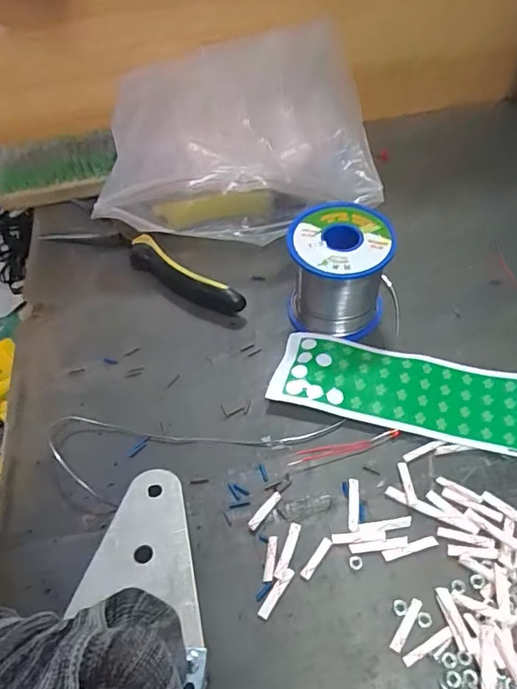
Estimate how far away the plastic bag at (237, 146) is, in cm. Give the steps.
Endpoints: (93, 214), (367, 139)
Real size: about 22.0 cm
Apparent size = sqrt((367 - 93)^2 + (214 - 139)^2) = 284 px
Focal length: about 500 px
Distance from the camera = focal length * real size / apparent size = 500 * 22.0 / 284 = 38.7 cm
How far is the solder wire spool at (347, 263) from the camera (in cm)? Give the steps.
Endpoints: (341, 202), (341, 338)
Real size: about 9.1 cm
Apparent size = 338 - 202 = 136 px
Distance from the camera = focal length * real size / apparent size = 500 * 9.1 / 136 = 33.5 cm
